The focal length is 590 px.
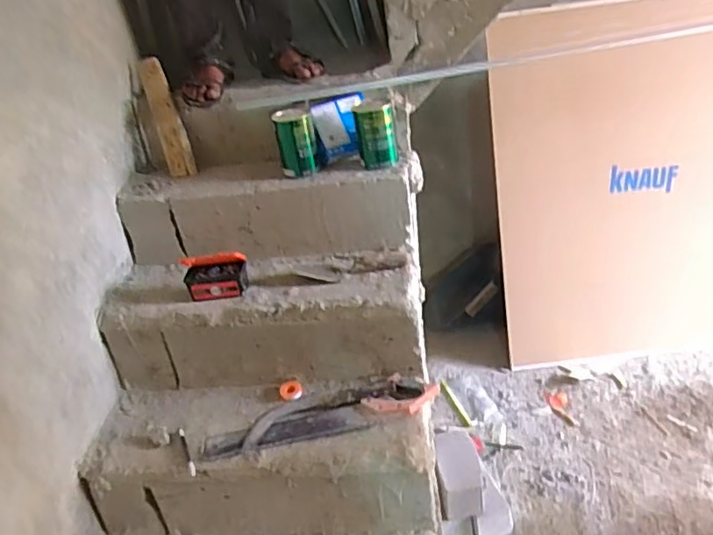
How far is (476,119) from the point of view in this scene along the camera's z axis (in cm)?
240.7

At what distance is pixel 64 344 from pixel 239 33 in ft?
4.285

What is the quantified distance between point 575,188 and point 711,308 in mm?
677

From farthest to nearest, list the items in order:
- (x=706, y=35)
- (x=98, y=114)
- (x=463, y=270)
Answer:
(x=463, y=270) → (x=706, y=35) → (x=98, y=114)

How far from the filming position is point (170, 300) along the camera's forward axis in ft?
4.664

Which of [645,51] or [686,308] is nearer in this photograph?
[645,51]

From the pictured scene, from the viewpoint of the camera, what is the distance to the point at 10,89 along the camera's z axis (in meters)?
1.125

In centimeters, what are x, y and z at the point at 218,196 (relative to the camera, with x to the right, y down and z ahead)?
(-34.7, -18.0, 147.7)

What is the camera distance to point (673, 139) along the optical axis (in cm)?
205.1

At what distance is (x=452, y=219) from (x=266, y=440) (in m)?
1.605

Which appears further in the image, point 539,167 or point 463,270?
point 463,270

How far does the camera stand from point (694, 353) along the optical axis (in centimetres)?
213.3

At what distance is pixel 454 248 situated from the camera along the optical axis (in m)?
2.671

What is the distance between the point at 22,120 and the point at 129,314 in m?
0.488

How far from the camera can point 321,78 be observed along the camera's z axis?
1.569 m

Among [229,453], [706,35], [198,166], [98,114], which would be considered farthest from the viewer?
[706,35]

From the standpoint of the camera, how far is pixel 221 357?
1.410 m

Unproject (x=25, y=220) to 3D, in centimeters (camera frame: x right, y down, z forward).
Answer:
(-64.3, -9.1, 114.1)

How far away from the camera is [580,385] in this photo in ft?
6.626

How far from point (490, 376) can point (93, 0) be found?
1.679m

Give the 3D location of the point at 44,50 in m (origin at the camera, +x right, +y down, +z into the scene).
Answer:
(-0.664, -0.462, 1.247)

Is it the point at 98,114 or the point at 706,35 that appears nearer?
the point at 98,114

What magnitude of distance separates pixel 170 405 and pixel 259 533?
1.215 ft
